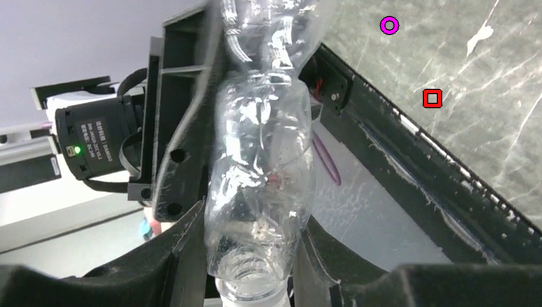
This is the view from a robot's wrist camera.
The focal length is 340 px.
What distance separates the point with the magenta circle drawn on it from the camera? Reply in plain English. The distance between the lens and the point with the magenta circle drawn on it is 0.429 m.
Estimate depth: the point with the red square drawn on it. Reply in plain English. The depth of the point with the red square drawn on it is 0.399 m.
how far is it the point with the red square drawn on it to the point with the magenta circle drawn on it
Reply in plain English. Straight-line distance, the point with the red square drawn on it to the point with the magenta circle drawn on it: 0.109 m.
